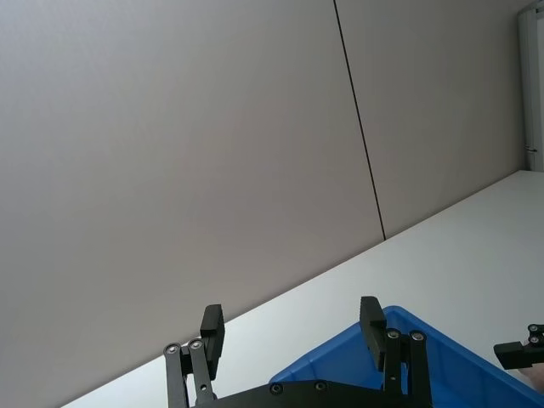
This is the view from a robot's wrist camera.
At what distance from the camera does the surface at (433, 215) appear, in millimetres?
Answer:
It's about 735 millimetres away.
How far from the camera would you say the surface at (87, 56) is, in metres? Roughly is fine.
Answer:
Looks like 0.44 metres.
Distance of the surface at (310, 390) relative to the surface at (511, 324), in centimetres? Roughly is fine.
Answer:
That's roughly 41 centimetres.
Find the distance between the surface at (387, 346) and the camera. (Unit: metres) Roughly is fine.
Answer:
I'd say 0.15 metres.
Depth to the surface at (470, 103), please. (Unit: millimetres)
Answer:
The surface at (470, 103) sits about 715 millimetres away.
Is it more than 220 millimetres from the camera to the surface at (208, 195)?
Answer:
yes
